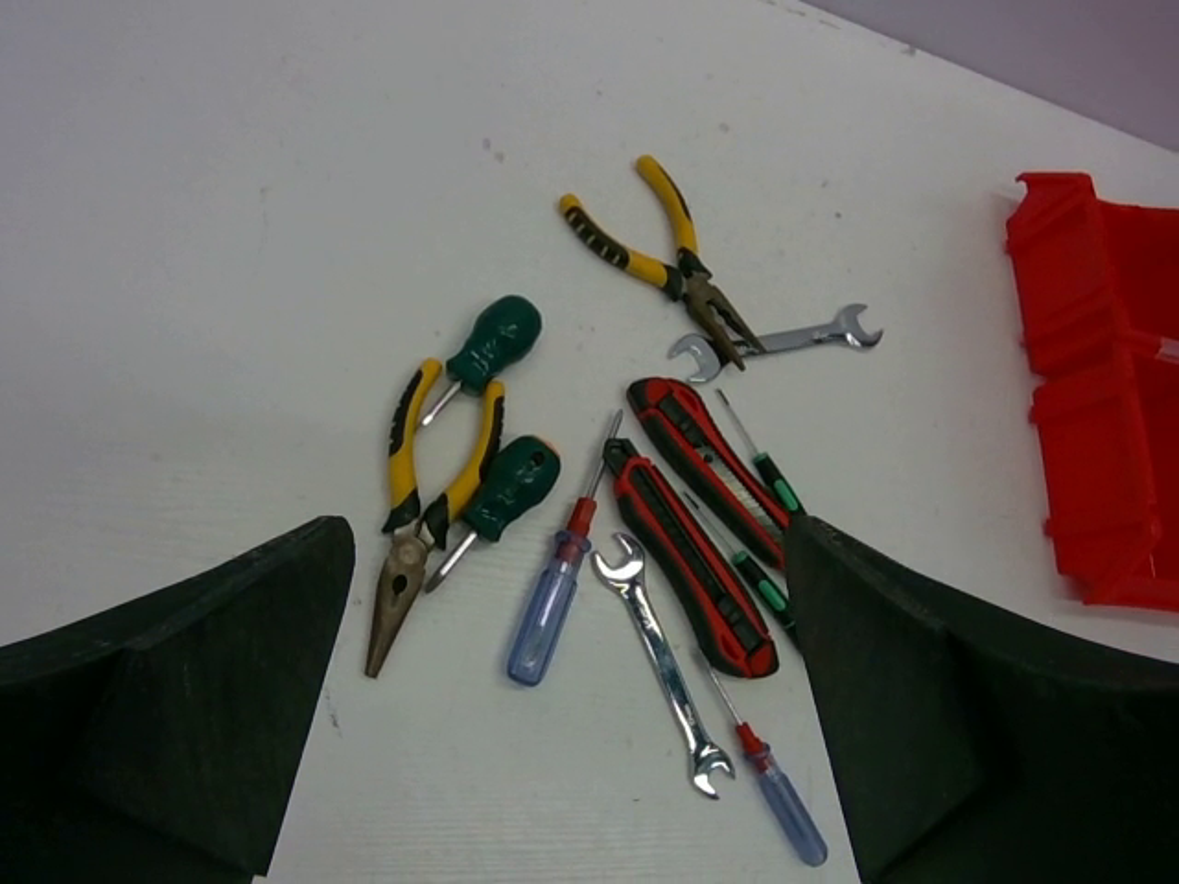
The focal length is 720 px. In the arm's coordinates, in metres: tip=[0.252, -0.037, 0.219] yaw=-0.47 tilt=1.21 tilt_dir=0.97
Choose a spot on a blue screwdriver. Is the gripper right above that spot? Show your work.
Blue screwdriver: pixel (548, 617)
Where the gripper would land: (432, 615)
Offset right in the image ~ 0.057 m
Offset up in the image ~ -0.001 m
Image right, in the arm's axes = (cos(yaw), sin(yaw)) = (cos(-0.47), sin(-0.47)) = (0.892, -0.453)
Image up, in the arm's axes = (-sin(yaw), cos(yaw)) = (0.453, 0.892)
Move = offset right * image right + offset up * image up = 0.057 * (0.892, -0.453) + (-0.001) * (0.453, 0.892) = (0.050, -0.027) m
Goal = tip + move = (0.252, -0.037) + (0.050, -0.027) = (0.302, -0.064) m
Length of the move = sqrt(0.050**2 + (-0.027)**2) = 0.057 m
Lined up (within 0.02 m)? 0.057 >= 0.02, so no
